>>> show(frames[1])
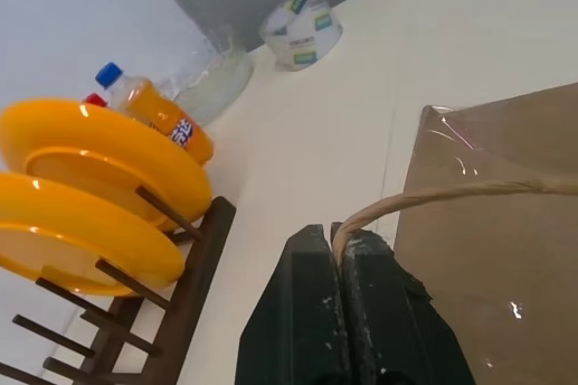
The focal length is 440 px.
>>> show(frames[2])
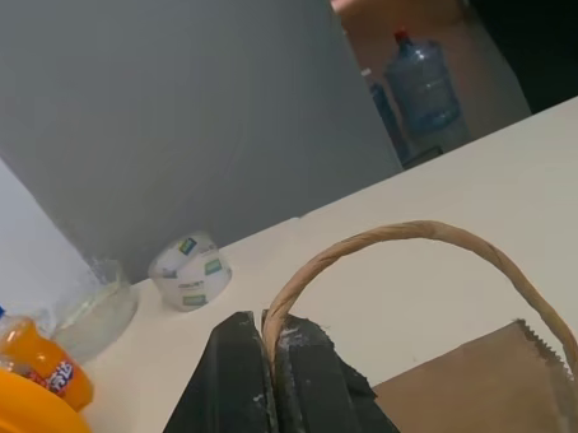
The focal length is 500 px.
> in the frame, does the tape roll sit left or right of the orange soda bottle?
right
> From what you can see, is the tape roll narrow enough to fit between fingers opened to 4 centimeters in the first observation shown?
nope
